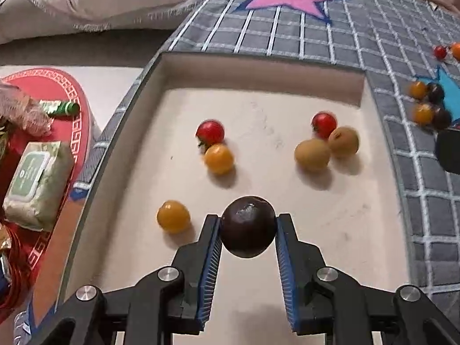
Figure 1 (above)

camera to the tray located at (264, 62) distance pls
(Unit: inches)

Depth: 9.9 in.

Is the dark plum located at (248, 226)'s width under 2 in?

yes

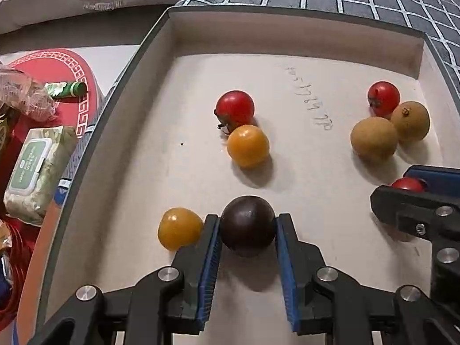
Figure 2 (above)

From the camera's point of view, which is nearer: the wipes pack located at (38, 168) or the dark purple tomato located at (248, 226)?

I'd say the dark purple tomato.

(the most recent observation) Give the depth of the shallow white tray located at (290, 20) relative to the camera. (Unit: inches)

Roughly 7.2 in from the viewpoint.

